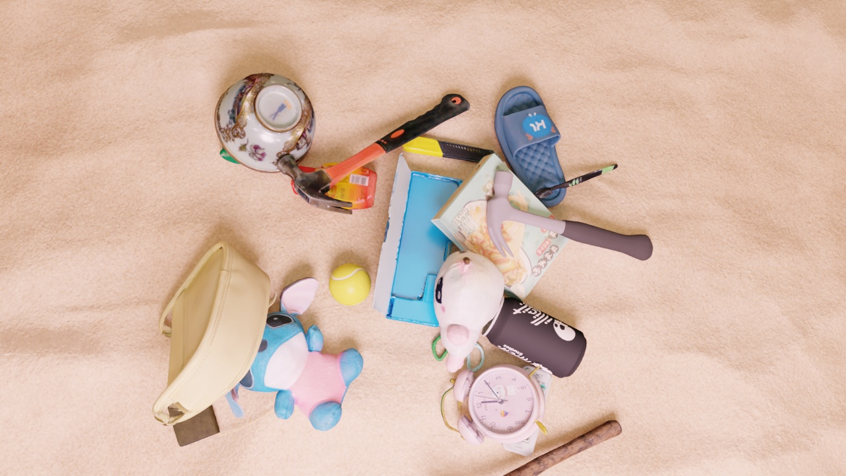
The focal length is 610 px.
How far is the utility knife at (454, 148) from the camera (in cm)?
102.3
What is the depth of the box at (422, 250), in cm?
93.8
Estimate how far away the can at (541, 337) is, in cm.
93.8
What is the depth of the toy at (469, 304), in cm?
89.9
